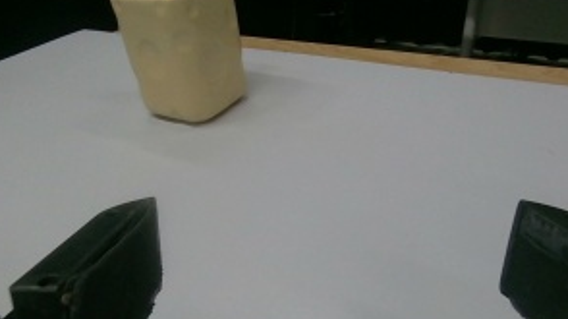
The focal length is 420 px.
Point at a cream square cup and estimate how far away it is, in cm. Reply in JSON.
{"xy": [176, 29], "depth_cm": 32.9}
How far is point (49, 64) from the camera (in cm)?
57.5
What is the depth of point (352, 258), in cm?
24.3
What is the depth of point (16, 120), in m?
0.435
